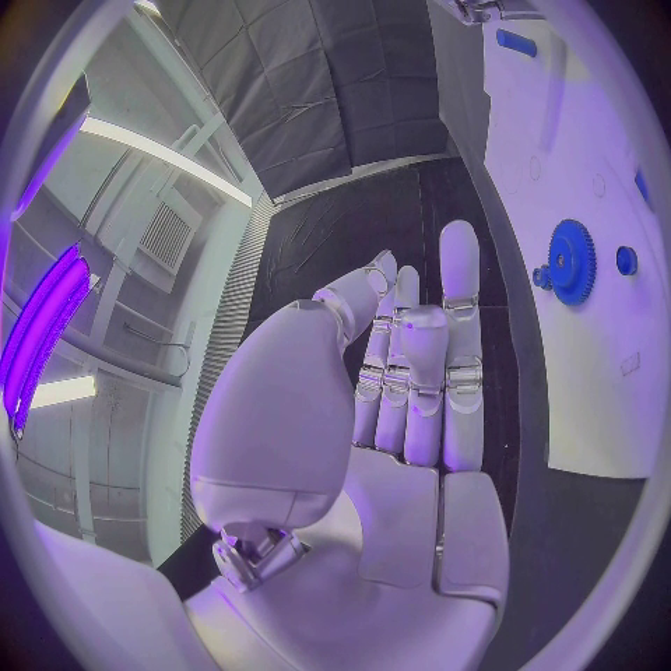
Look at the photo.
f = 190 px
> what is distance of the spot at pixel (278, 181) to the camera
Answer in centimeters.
113.1 cm
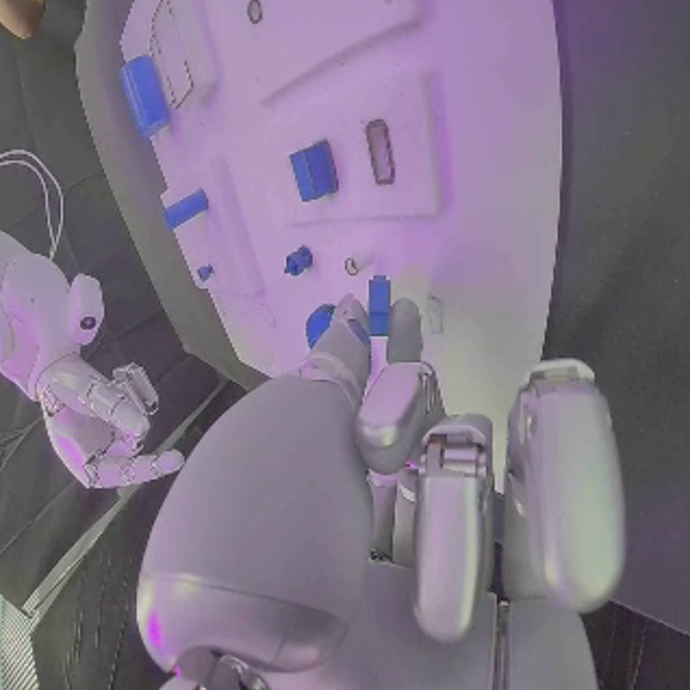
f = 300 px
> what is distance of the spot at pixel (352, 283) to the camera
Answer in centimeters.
19.4 cm
